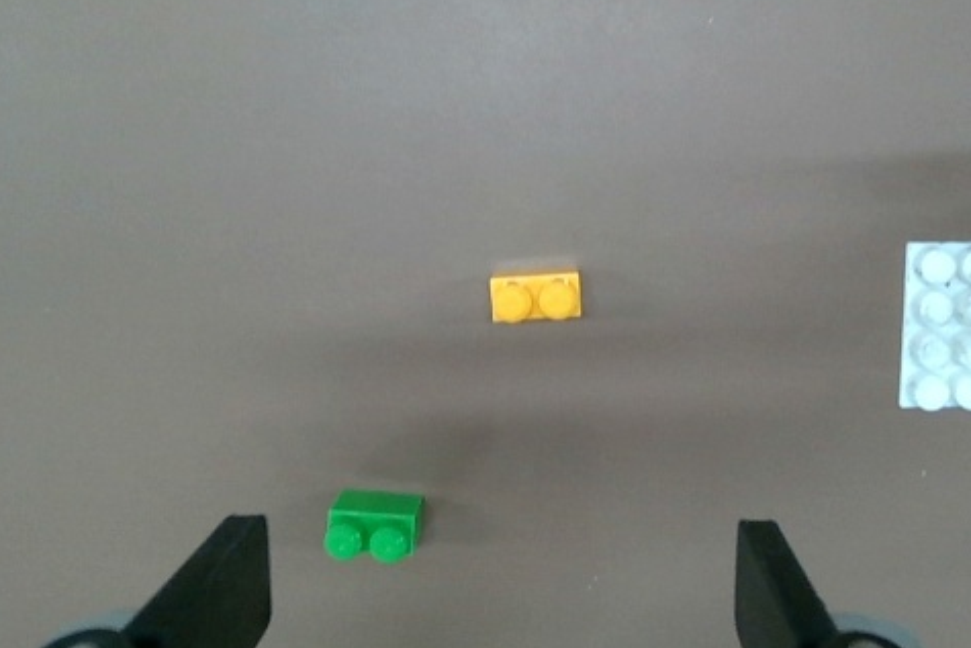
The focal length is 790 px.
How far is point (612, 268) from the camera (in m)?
0.59
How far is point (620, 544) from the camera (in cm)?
61.1
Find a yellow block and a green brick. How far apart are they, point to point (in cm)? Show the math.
Yellow block: pixel (520, 295), depth ~ 54.2 cm
Green brick: pixel (379, 524), depth ~ 56.1 cm
Difference across the image ~ 19.3 cm
Depth difference = 56.1 - 54.2 = 1.9 cm
Straight-line distance = sqrt(difference across the image**2 + depth difference**2) = sqrt(19.3**2 + 1.9**2) = 19.4 cm
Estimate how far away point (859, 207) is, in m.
0.59
